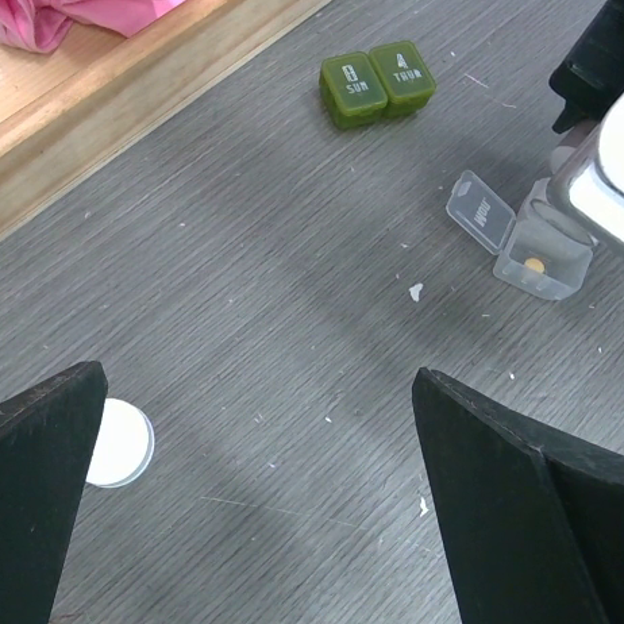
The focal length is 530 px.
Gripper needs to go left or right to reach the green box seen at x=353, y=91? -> right
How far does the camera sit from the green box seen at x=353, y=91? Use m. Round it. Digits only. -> 0.29
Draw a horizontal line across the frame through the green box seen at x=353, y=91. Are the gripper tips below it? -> yes
